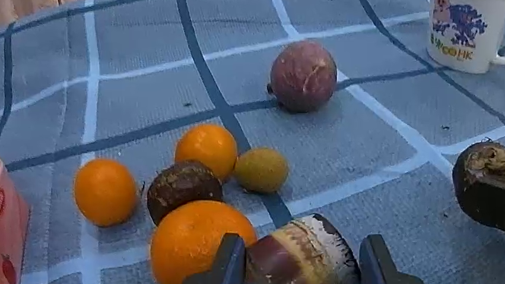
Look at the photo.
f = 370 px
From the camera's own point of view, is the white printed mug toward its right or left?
Right.

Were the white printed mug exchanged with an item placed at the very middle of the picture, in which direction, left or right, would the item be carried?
Right.

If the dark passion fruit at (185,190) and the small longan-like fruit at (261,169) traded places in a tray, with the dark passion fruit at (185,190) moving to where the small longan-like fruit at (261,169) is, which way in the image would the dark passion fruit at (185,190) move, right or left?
Right.

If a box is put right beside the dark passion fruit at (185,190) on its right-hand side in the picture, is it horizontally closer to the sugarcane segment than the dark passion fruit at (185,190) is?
Yes.

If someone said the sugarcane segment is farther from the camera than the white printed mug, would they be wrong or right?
Wrong.

